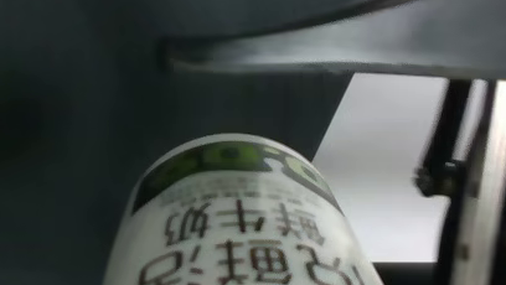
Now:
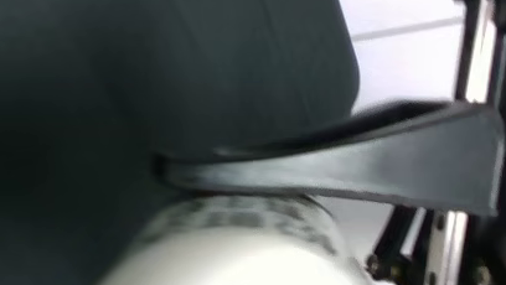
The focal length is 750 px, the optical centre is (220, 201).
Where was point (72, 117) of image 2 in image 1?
[71, 78]
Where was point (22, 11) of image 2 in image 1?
out of view
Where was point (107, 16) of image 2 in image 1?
out of view
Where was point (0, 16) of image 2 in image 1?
out of view
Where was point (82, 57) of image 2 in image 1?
[80, 14]
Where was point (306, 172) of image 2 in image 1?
moved
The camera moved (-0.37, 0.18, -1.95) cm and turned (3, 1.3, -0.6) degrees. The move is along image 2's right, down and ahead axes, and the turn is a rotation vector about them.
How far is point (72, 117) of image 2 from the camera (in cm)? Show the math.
In image 1: (71, 78)
Lens distortion: small
Corrected for the turn = (71, 78) rotated by (-3, -1.3, 0.6) degrees = (55, 116)
Disparity in x = 55 − 72 = -17 px
Pixels from centre = 55 − 220 = -165 px
Depth = (focal length × move right − pixels from centre × move ahead) ÷ disparity = (750 × (-0.37) − (-165) × (-1.95)) ÷ (-17) = (-277.5 − 321.75) ÷ (-17) = -599.25 ÷ (-17) = 35.2 cm
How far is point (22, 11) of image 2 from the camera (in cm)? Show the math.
In image 1: out of view, so can't triangulate
Estimated depth ≈ 31.9 cm
